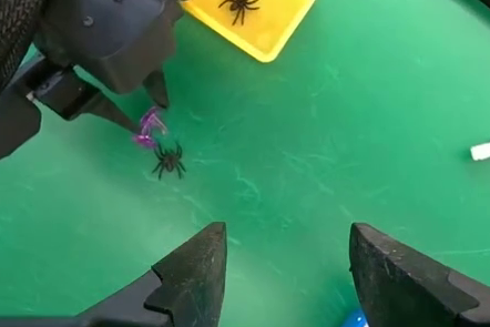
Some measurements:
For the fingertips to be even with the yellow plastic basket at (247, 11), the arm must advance 24.9 centimetres.
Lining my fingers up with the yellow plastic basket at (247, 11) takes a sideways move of 2.4 centimetres to the left.
